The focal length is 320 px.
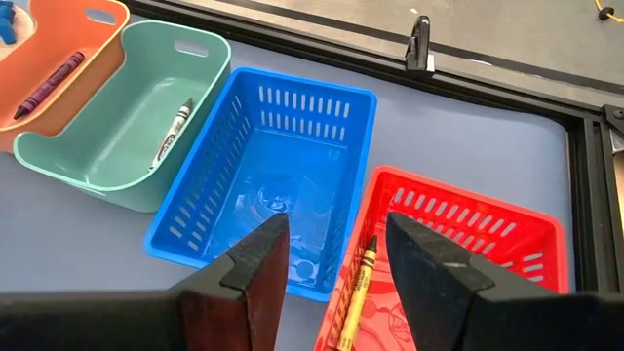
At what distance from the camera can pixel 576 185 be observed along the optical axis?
25.7 centimetres

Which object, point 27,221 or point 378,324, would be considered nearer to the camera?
point 378,324

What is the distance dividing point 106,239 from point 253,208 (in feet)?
0.36

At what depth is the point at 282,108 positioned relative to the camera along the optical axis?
0.858ft

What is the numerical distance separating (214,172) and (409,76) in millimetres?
206

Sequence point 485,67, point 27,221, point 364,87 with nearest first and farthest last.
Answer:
point 27,221
point 364,87
point 485,67

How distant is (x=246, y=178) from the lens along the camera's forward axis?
0.852 feet

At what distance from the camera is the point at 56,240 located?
0.23m

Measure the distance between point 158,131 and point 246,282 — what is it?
0.852ft

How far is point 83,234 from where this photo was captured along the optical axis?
9.34 inches

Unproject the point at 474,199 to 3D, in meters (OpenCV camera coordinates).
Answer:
(0.099, 0.015, 0.192)

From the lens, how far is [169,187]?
221 mm

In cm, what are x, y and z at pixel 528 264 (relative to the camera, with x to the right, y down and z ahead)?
(13.3, 5.5, 19.2)

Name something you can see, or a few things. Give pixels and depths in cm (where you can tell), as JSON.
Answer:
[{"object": "teal bin", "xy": [123, 111], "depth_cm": 27.5}, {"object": "blue basket", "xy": [268, 175], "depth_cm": 26.1}, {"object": "red basket", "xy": [502, 226], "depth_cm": 19.9}, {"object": "yellow crayon", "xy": [356, 287]}]

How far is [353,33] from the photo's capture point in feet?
4.47

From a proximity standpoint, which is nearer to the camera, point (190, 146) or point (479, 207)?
point (479, 207)

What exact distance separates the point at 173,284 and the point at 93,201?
10.1 cm

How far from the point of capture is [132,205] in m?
0.23
